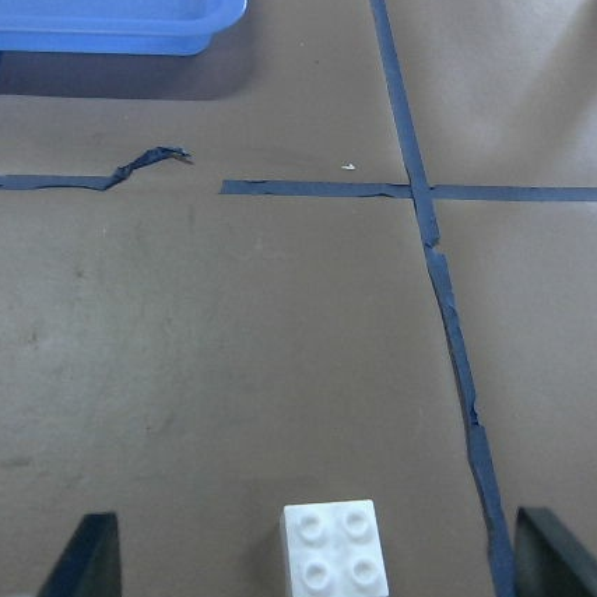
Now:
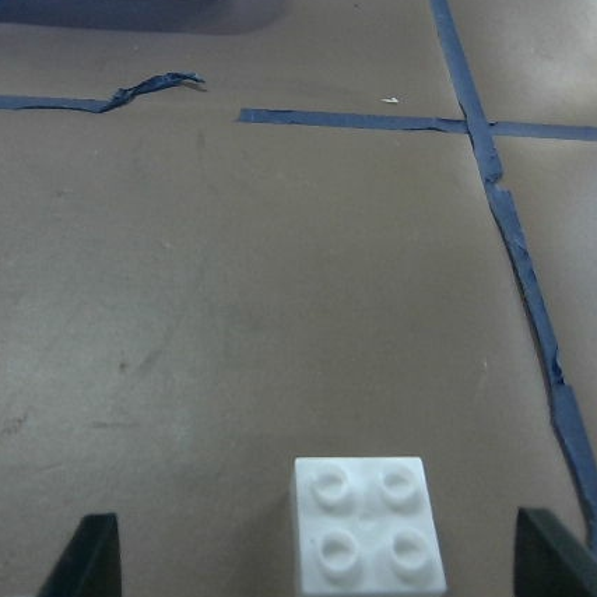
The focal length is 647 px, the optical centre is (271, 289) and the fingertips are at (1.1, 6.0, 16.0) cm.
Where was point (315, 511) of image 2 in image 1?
[300, 545]
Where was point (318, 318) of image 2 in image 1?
[293, 378]
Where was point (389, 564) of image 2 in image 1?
[351, 581]
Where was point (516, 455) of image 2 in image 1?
[441, 486]
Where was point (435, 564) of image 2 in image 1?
[381, 578]
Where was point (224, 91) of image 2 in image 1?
[207, 163]
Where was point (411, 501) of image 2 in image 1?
[365, 534]
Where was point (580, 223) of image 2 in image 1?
[499, 281]
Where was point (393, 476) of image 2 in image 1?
[353, 515]
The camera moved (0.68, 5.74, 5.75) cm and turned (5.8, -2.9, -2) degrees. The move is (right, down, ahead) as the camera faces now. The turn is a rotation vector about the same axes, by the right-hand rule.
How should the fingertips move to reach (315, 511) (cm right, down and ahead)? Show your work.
Match in image 1: (300, 545)
Lens distortion: small
With the camera's turn undone = (300, 545) rotated by (-5.8, 2.9, 2) degrees = (324, 627)
Shift in y = 627 − 511 = 116 px
Pixels from centre = 627 − 289 = 338 px
Depth = (focal length × move down − pixels from centre × move ahead) / shift = (647 × 5.74 − 338 × 5.75) / 116 = (3713.78 − 1943.5) / 116 = 1770.28 / 116 = 15.3 cm
Right of the camera = (x − centre x) × depth / focal length = (315 − 271) × 15.3 / 647 = 1.0 cm
Down from the camera = (y − centre y) × depth / focal length = (511 − 289) × 15.3 / 647 = 5.2 cm
Offset = (right, down, depth) − fingertips = (1.0, 5.2, 15.3) − (1.1, 6.0, 16.0) = (-0.1, -0.8, -0.7) cm
Is that point where the fingertips would close? yes
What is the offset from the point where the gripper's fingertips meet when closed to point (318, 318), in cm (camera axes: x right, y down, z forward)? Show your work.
Match in image 1: (293, 378)
Lens distortion: small
With the camera's turn undone = (293, 378) rotated by (-5.8, 2.9, 2) degrees = (322, 448)
Shift in y = 448 − 318 = 130 px
Pixels from centre = 448 − 289 = 159 px
Depth = (focal length × move down − pixels from centre × move ahead) / shift = (647 × 5.74 − 159 × 5.75) / 130 = (3713.78 − 914.25) / 130 = 2799.53 / 130 = 21.5 cm
Right of the camera = (x − centre x) × depth / focal length = (318 − 271) × 21.5 / 647 = 1.6 cm
Down from the camera = (y − centre y) × depth / focal length = (318 − 289) × 21.5 / 647 = 1.0 cm
Offset = (right, down, depth) − fingertips = (1.6, 1.0, 21.5) − (1.1, 6.0, 16.0) = (0.5, -5.0, 5.5) cm
Is that point where the fingertips would close? no
